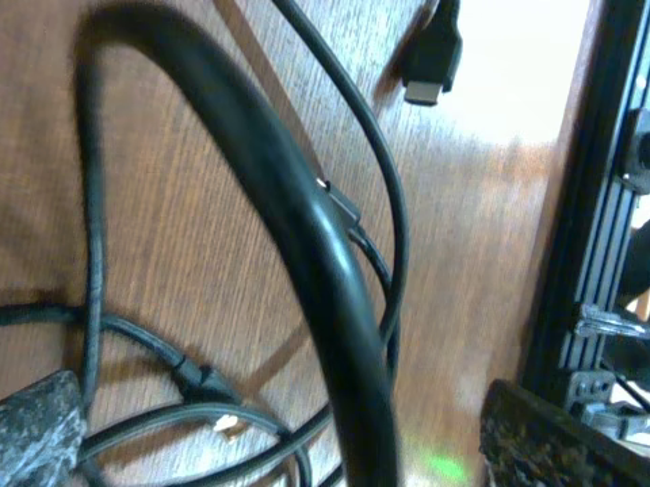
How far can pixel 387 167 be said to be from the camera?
0.617 feet

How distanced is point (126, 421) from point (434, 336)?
0.537 feet

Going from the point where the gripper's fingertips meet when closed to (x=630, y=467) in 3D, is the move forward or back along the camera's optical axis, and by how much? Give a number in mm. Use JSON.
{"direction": "back", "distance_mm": 31}

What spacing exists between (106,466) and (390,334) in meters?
0.129

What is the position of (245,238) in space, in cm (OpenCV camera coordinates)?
(-3.0, -0.2, 16.6)

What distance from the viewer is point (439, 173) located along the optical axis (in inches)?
8.95

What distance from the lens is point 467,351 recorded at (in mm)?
270

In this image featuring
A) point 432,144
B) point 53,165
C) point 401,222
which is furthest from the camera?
point 432,144

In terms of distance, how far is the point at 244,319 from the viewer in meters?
0.171

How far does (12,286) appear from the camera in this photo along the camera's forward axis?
0.397 ft

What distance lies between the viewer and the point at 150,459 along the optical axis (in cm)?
15.6

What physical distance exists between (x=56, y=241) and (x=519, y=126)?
9.82 inches

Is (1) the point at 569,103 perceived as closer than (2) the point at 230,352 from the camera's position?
No

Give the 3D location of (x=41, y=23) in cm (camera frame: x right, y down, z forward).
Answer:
(-7.9, -6.2, 11.6)

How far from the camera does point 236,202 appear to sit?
16.1cm

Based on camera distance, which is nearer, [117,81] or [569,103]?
[117,81]

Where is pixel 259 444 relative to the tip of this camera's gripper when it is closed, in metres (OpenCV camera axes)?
(-0.020, 0.052, 0.090)

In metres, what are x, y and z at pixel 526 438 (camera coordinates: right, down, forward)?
(0.037, 0.037, 0.084)

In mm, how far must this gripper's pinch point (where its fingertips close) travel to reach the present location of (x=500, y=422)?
45

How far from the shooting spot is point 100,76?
127mm

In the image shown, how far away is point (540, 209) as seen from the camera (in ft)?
0.982

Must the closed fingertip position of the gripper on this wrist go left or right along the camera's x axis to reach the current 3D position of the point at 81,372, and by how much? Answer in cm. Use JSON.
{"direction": "left", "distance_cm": 6.8}

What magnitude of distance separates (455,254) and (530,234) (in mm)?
80

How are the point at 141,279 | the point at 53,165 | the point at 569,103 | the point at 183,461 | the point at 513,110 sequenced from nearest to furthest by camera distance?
the point at 53,165 < the point at 141,279 < the point at 183,461 < the point at 513,110 < the point at 569,103

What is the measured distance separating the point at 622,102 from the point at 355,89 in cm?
25.0

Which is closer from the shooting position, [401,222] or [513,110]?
[401,222]

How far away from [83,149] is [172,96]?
3.4cm
